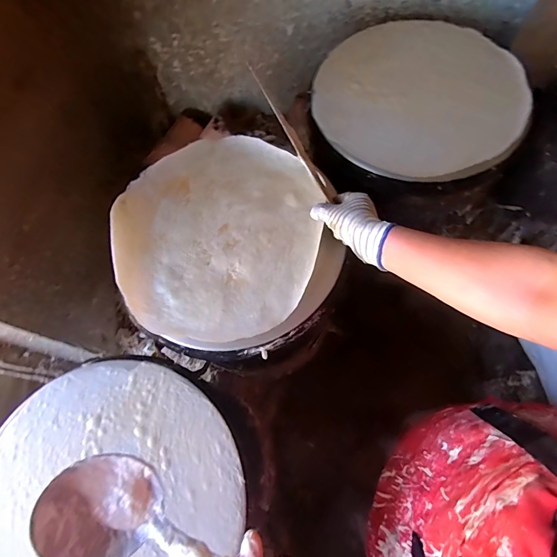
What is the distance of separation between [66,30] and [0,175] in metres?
0.38

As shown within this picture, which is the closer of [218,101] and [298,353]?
[298,353]

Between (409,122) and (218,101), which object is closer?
(409,122)

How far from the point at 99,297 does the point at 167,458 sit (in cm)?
66.5

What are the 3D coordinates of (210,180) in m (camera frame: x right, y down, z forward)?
(-0.116, -0.168, 0.655)

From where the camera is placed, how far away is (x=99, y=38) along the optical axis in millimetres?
888

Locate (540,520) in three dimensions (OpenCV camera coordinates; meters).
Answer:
(0.230, 0.212, 0.335)

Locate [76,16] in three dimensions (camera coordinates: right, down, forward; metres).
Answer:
(-0.446, -0.577, 0.841)

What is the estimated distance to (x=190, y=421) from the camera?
0.52 metres

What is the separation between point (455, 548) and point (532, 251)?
312 millimetres

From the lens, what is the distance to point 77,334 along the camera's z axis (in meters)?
0.96

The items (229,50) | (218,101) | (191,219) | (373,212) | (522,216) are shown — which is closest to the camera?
(373,212)

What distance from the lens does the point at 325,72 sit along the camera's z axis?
72.3 centimetres

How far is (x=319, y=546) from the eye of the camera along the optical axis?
3.606 ft

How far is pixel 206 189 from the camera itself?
649 millimetres

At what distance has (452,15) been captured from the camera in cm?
85.4

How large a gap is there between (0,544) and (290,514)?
811 mm

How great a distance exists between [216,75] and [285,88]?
184 mm

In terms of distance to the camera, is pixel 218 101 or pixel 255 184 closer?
pixel 255 184

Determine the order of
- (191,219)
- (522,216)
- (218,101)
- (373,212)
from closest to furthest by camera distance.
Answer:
(373,212) < (191,219) < (522,216) < (218,101)

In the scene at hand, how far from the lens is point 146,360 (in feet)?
1.86

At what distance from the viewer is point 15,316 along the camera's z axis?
0.76 m

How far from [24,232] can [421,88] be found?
0.82 meters
